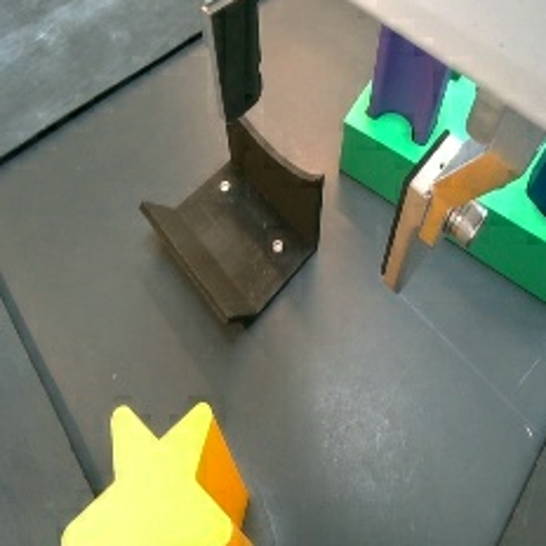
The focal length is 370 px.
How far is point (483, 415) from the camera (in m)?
0.279
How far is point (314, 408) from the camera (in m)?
0.281
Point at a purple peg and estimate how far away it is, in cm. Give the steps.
Pixel: (408, 83)
Opposite edges: (375, 77), (440, 96)
Span in the image = √((440 − 375)² + (96 − 77)²) = 68 px
Physical span ≈ 5.8 cm
Distance = focal length × physical span ÷ span in the image = 370 × 5.8 ÷ 68 = 31.6 cm
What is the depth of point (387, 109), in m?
0.347
